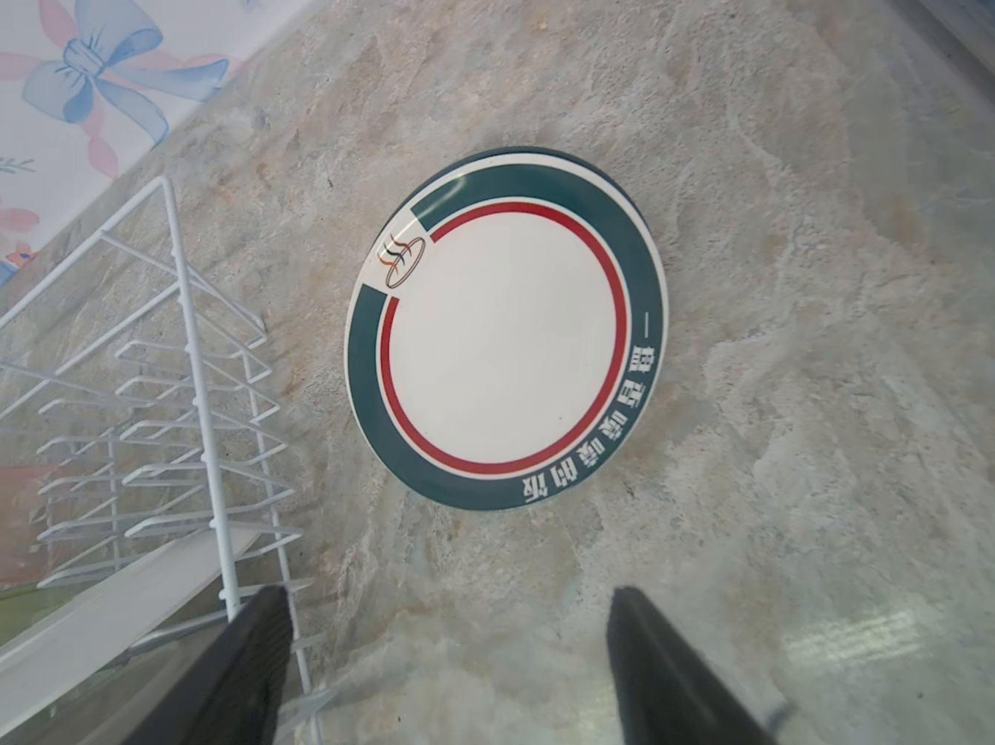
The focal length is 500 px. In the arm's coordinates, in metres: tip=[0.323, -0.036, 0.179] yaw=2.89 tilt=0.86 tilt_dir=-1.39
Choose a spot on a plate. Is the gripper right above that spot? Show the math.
Plate: pixel (507, 314)
Going straight down, the gripper lands at: (595, 537)
Gap right in the picture ≈ -0.035 m
Gap up in the picture ≈ 0.108 m
Picture right, in the arm's axes = (cos(yaw), sin(yaw)) = (cos(2.89), sin(2.89)) = (-0.969, 0.249)
Picture up, in the arm's axes = (-sin(yaw), cos(yaw)) = (-0.249, -0.969)
Move = gap right * picture right + gap up * picture up = -0.035 * (-0.969, 0.249) + 0.108 * (-0.249, -0.969) = (0.007, -0.113) m
Target = tip + move = (0.323, -0.036) + (0.007, -0.113) = (0.330, -0.149) m
Length of the move = sqrt(0.007^2 + (-0.113)^2) = 0.113 m
Lined up (within 0.02 m)? 0.113 >= 0.02, so no
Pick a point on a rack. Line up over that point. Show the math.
Rack: pixel (143, 409)
Going straight down, the gripper lands at: (595, 537)
Gap right in the picture ≈ -0.358 m
Gap up in the picture ≈ 0.083 m
Picture right, in the arm's axes = (cos(yaw), sin(yaw)) = (cos(2.89), sin(2.89)) = (-0.969, 0.249)
Picture up, in the arm's axes = (-sin(yaw), cos(yaw)) = (-0.249, -0.969)
Move = gap right * picture right + gap up * picture up = -0.358 * (-0.969, 0.249) + 0.083 * (-0.249, -0.969) = (0.326, -0.170) m
Target = tip + move = (0.323, -0.036) + (0.326, -0.170) = (0.649, -0.206) m
Length of the move = sqrt(0.326^2 + (-0.170)^2) = 0.368 m
Lined up already (within 0.02 m)? 0.368 >= 0.02, so no
